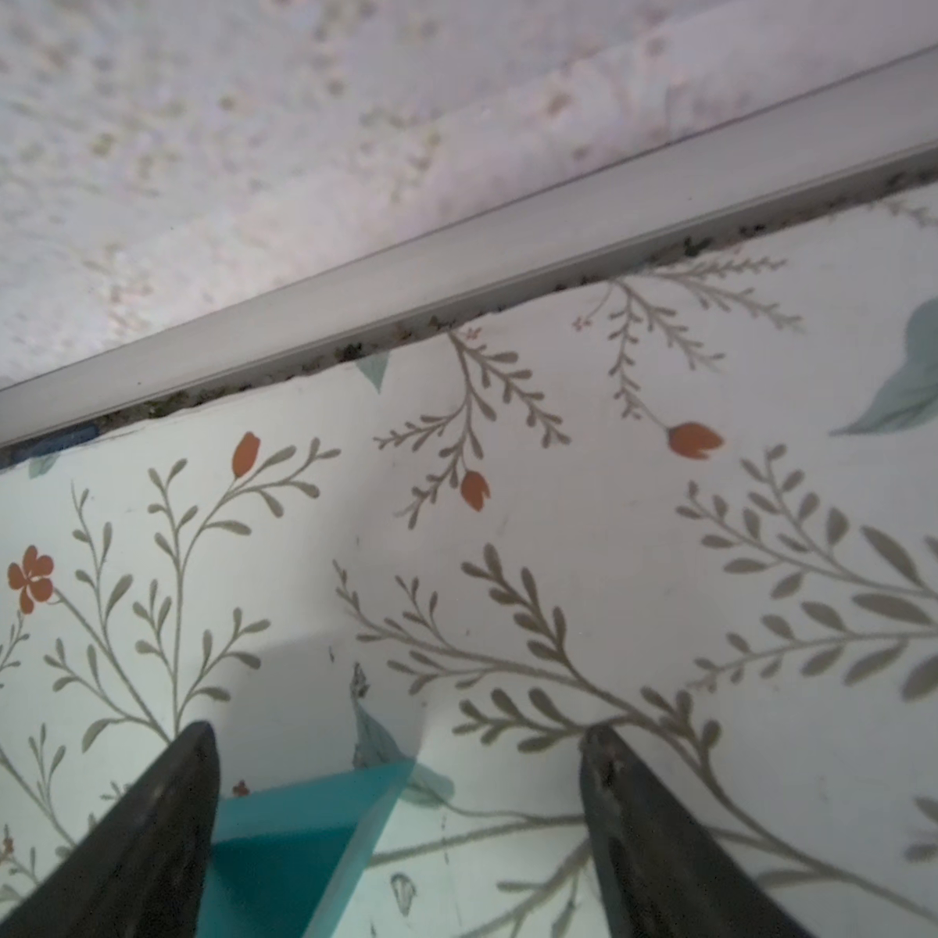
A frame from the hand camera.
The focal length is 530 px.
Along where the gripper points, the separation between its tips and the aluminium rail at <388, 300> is 3.2 inches.
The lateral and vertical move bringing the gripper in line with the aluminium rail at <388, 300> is 0.2 inches to the left and 2.4 inches up.
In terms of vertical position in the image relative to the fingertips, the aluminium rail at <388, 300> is further up.
